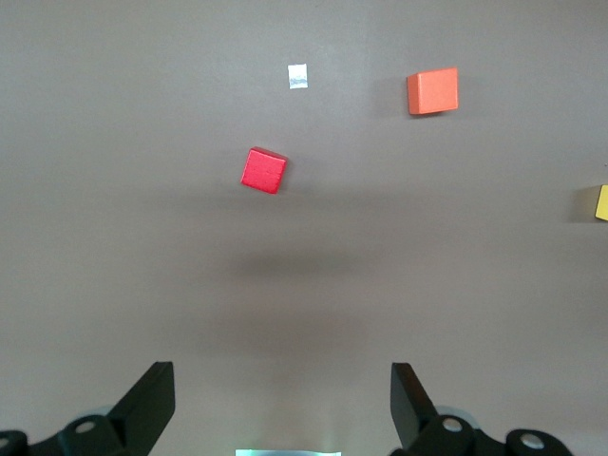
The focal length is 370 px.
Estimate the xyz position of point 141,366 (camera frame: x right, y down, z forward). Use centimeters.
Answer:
(-28.0, 22.6, 61.7)

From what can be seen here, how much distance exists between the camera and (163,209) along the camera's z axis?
0.538 meters

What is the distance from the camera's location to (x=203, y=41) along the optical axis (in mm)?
473

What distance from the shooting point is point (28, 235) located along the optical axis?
545mm

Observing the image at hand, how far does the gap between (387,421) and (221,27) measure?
0.686 metres

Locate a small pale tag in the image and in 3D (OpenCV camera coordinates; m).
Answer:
[297, 76], at (-0.012, -0.207, 0.488)

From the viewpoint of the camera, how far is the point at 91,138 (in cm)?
50.6

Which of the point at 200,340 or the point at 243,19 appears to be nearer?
the point at 243,19

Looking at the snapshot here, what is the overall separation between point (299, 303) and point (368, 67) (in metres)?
0.359

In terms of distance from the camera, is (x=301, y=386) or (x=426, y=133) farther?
(x=301, y=386)

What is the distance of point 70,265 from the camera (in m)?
0.561

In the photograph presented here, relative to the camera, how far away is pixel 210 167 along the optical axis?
20.56 inches

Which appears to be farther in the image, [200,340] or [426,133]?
[200,340]

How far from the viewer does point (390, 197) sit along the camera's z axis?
0.540m

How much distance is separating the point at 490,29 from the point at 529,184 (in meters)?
0.222

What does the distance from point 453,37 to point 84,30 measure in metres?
0.477

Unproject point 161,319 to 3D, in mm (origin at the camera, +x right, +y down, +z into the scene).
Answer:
(-234, 141, 591)

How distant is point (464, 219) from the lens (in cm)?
55.2
